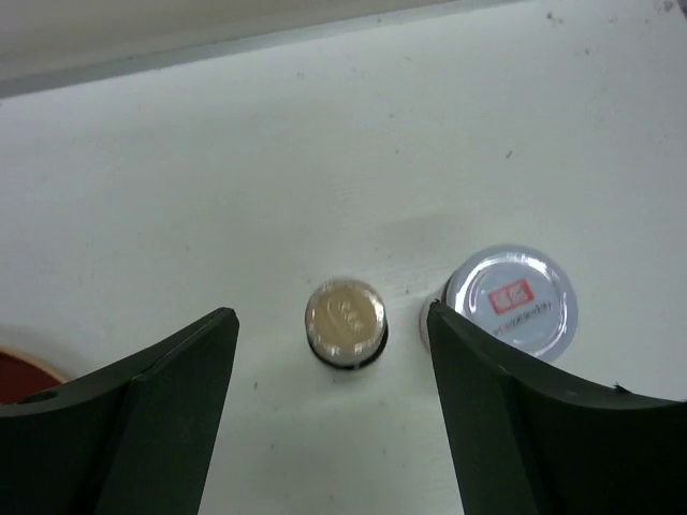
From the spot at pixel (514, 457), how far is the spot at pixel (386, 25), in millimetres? 374 mm
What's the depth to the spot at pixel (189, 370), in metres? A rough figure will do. 0.11 m
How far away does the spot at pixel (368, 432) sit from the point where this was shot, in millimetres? 275 mm
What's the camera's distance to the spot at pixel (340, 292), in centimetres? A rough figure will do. 15 cm
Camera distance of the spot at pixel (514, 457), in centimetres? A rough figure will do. 7 cm
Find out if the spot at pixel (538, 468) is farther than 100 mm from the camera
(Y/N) N
